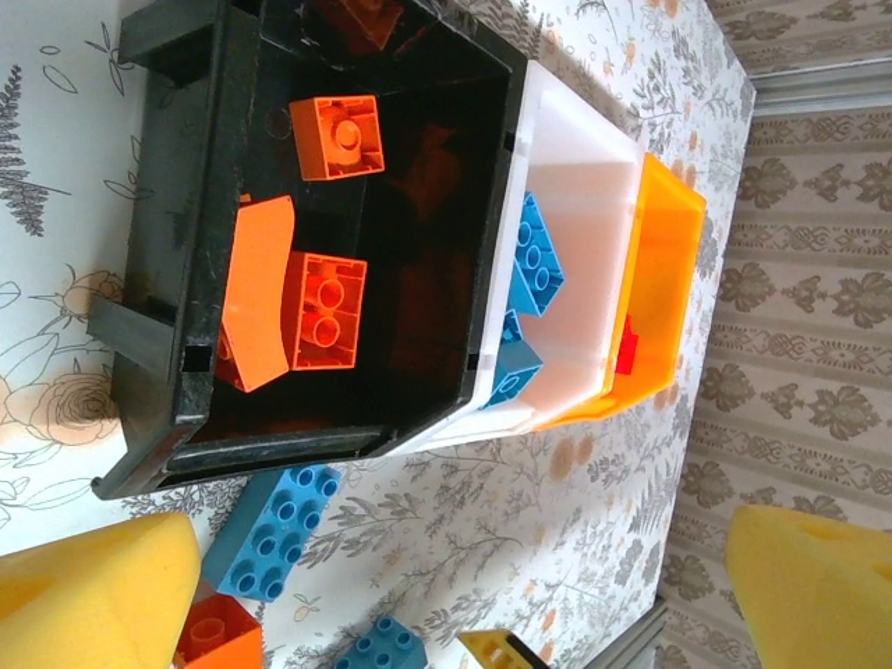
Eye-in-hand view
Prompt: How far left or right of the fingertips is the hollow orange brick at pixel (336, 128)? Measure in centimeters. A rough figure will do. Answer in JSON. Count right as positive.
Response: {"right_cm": -5}

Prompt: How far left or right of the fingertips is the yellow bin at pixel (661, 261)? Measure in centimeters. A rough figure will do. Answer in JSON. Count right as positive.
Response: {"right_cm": 15}

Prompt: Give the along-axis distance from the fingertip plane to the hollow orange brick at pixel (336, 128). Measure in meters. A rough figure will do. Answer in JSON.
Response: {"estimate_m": 0.17}

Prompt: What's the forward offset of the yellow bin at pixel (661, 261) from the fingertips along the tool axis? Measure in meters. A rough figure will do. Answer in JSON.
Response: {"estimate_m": 0.32}

